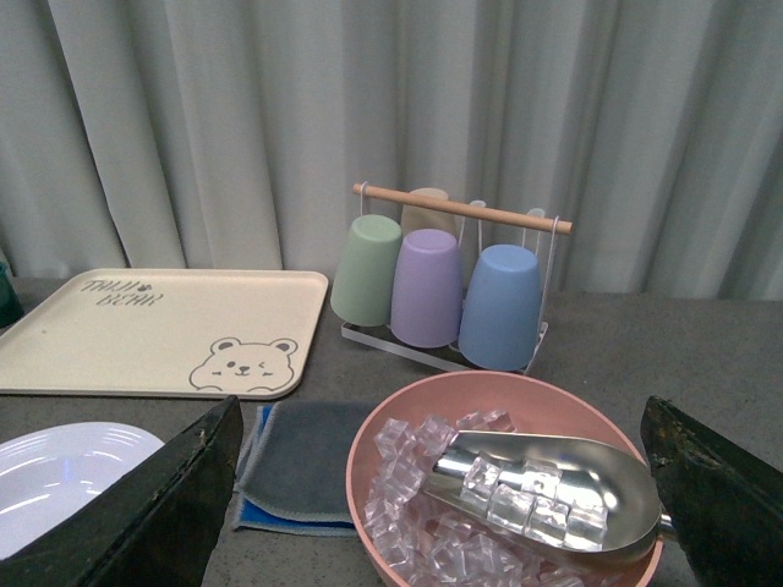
The remaining forward travel before the fingers are even with the cloth at (307, 465) is 22.2 cm.
Relative to where the gripper currently aims, the plate at (61, 483) lies 29.1 cm to the left and 27.3 cm down.
The gap between the jaw tips and the metal scoop at (538, 483) is about 25.8 cm.
The camera's distance to the plate at (61, 483) comes out to 41.2 cm.
Aligning the claw with the cloth at (307, 465) in the end effector's frame takes 8.3 cm to the left and 27.2 cm down.
